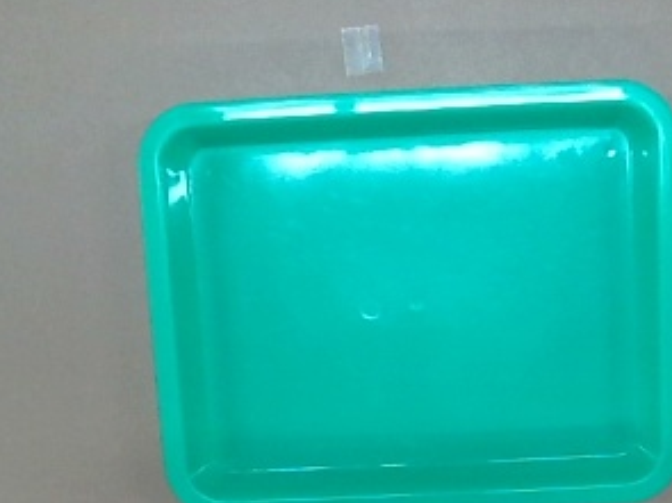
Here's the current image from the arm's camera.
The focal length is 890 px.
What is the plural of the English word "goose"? Geese
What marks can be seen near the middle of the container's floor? Two small round marks
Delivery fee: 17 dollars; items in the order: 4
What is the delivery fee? The delivery fee is 17 dollars.
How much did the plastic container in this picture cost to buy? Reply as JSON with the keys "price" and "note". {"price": null, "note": "The photo doesn't show what it cost, so I can't tell."}
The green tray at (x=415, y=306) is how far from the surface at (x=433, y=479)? 11.4 centimeters
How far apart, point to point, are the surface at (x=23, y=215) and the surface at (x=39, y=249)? 2.4 centimeters
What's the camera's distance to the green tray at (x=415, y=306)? 57.4 centimeters
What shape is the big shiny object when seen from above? It is roughly a rectangle with rounded corners.
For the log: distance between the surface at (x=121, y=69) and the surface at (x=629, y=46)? 32.1 centimeters
